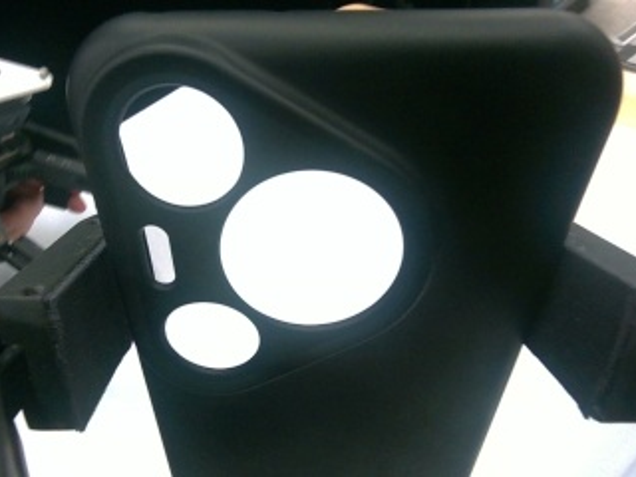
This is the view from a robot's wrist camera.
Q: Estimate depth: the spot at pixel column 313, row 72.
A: approx. 0.062 meters
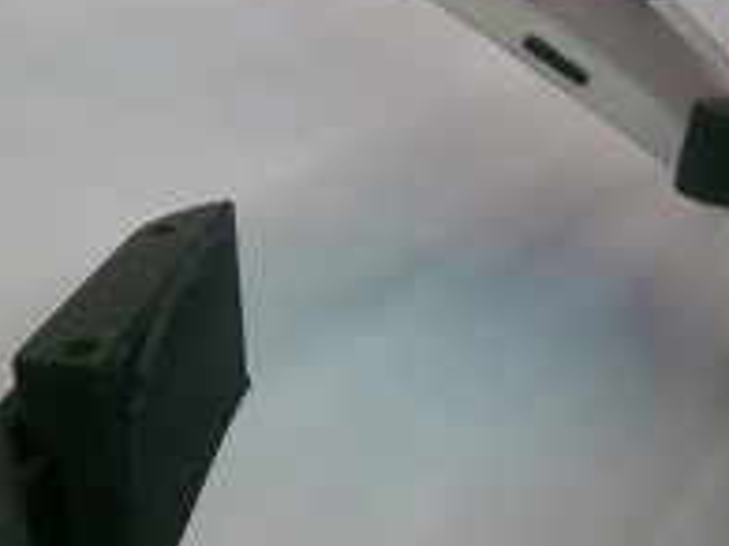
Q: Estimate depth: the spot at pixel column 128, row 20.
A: approx. 0.262 meters
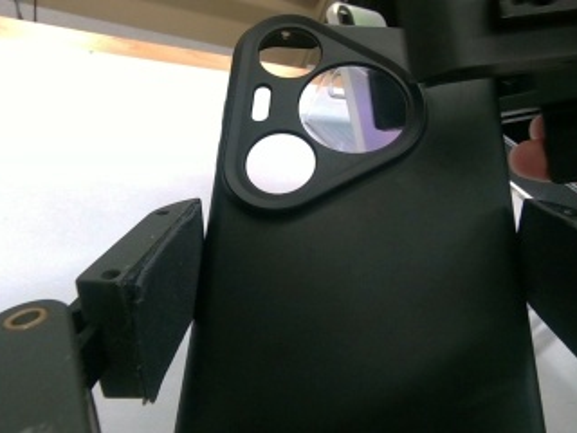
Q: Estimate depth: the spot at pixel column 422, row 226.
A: approx. 0.093 meters
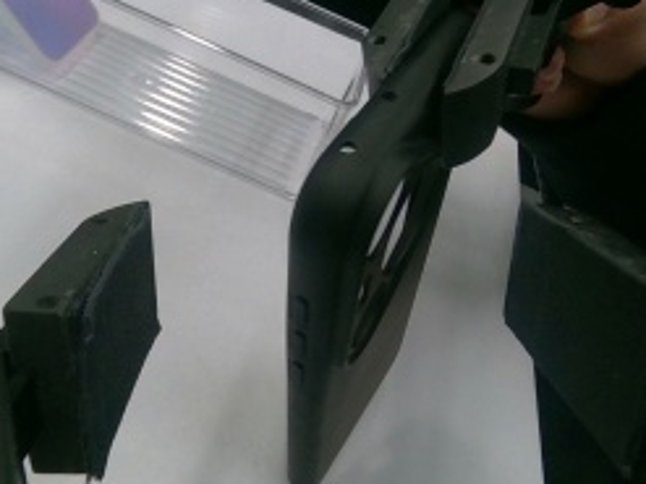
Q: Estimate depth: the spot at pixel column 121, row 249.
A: approx. 0.085 meters
